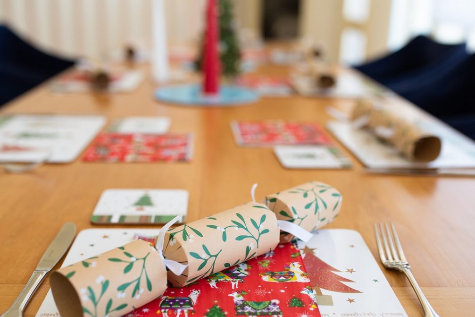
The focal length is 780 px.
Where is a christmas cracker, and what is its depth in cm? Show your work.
Pixel: (186, 253)
Edge pixels: (56, 306), (339, 195)
Apparent size = √((339 − 56)² + (306 − 195)²) = 304 px
Physical size ≈ 23.9 cm
Distance from the camera = focal length × physical size / apparent size = 780 × 23.9 / 304 = 61.3 cm
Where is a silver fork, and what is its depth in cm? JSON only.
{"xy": [402, 265], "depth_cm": 66.6}
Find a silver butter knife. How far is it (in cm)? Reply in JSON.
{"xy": [15, 311], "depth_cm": 59.0}
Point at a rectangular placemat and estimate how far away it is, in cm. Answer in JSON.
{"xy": [336, 299], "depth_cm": 61.8}
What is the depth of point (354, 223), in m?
0.76
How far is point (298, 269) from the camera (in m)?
0.66
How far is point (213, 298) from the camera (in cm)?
61.4
